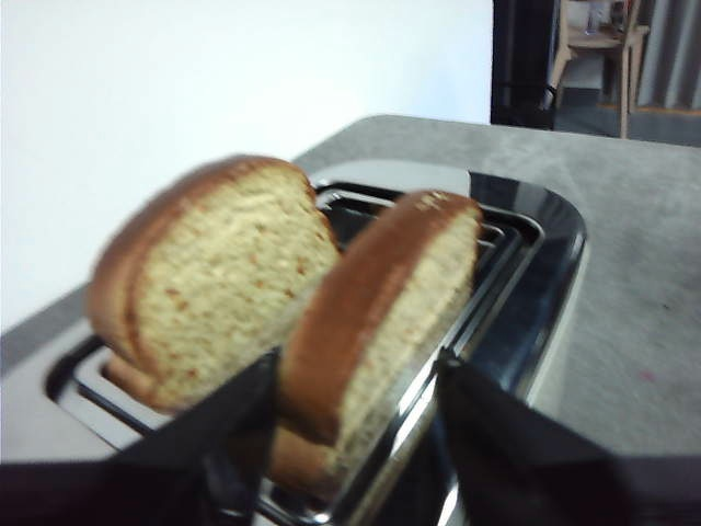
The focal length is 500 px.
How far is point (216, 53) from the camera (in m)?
0.64
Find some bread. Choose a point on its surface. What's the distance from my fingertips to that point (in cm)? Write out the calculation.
Where the fingertips would meet: at (357, 363), depth: about 13.3 cm
Bread: at (193, 285), depth: about 17.5 cm
Forward = object depth - fingertip depth = 17.5 - 13.3 = 4.2 cm
Right of the fingertips: about -5.8 cm
Down from the fingertips: about -1.9 cm
Distance = sqrt(forward^2 + right^2 + down^2) = sqrt(4.2^2 + (-5.8)^2 + (-1.9)^2) = 7.4 cm
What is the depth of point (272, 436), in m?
0.12
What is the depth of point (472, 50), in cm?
132.0
